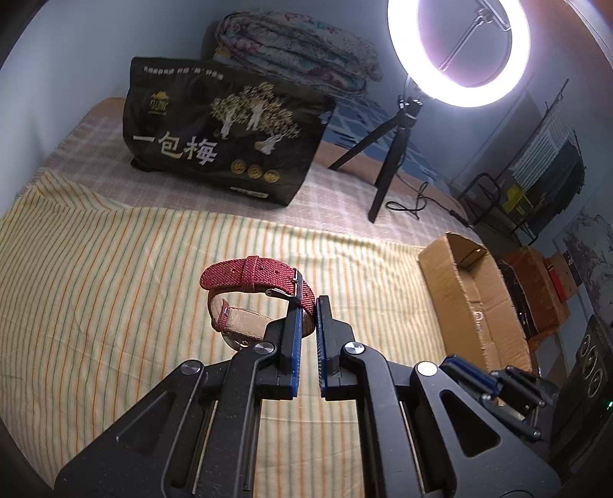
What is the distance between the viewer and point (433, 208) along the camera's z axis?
50.1cm

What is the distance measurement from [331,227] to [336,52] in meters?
0.890

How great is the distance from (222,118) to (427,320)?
35.0 cm

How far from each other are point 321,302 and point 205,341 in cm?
11.5

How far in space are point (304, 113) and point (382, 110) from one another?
1249 mm

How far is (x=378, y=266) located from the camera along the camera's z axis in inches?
11.70

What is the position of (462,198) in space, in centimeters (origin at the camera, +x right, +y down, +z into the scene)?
(144.4, -40.2, 182.8)

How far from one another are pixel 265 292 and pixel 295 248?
15.9 centimetres

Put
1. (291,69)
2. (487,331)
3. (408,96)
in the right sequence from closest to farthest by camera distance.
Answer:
(408,96), (487,331), (291,69)

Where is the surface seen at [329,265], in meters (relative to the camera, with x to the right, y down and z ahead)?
(0.025, 0.027, 0.266)

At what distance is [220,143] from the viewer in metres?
0.232

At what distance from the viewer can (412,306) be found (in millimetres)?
280

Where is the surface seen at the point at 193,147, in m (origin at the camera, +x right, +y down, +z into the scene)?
(-0.128, -0.107, 0.230)

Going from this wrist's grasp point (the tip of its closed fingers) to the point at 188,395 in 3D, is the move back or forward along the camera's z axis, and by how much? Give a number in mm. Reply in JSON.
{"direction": "back", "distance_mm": 77}

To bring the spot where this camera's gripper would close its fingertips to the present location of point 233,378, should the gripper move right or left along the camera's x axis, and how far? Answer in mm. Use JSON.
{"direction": "left", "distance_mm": 23}

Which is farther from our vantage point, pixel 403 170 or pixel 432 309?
pixel 403 170

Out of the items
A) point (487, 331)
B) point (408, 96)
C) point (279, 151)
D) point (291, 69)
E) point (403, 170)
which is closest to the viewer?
point (279, 151)

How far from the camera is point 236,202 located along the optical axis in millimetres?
273

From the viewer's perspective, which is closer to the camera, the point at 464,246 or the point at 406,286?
the point at 406,286

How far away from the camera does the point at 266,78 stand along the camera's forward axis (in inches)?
7.30

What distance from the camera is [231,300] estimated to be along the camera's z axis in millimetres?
198

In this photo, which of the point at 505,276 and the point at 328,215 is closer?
the point at 328,215

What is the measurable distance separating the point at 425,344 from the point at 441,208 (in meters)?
0.414

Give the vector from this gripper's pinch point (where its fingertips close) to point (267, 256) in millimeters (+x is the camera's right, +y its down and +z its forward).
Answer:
(-40, -20, 110)

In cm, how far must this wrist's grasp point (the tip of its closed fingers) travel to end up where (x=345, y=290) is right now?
13.1

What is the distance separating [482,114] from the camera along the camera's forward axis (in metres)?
1.378

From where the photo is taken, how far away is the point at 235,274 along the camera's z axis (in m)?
0.104
